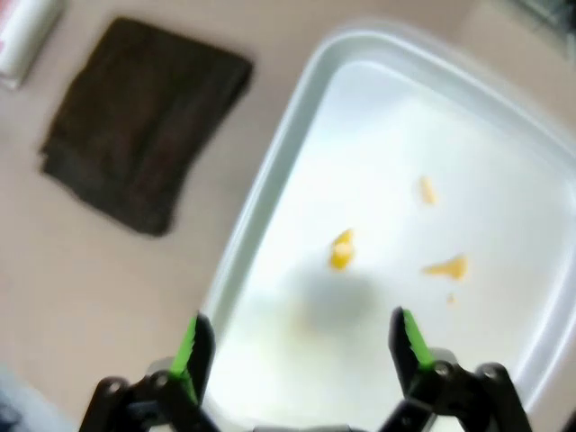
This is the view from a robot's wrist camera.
Seen from the camera, the spot at column 356, row 22 lies at a depth of 24.1 centimetres.
From the lens, the spot at column 104, row 364 is about 25.5 centimetres away.
The distance from the spot at column 371, row 72 to the spot at column 356, row 22 is 5.1 centimetres.
The picture puts the spot at column 351, row 235 at a depth of 23.9 centimetres.
The scene depth at the spot at column 416, row 104 is 23.7 centimetres.
